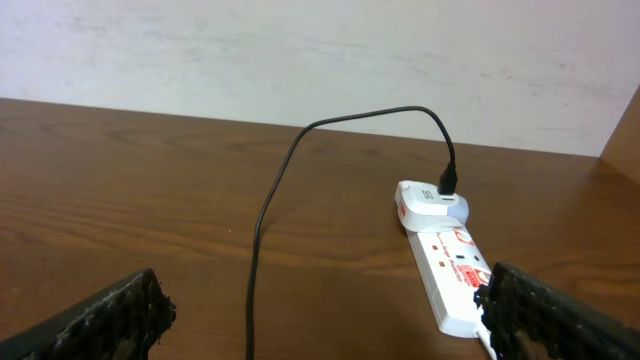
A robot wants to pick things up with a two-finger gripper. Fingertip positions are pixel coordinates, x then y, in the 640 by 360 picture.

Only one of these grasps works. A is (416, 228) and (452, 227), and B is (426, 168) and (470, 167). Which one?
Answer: B

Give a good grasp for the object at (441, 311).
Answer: [[397, 227], [470, 229]]

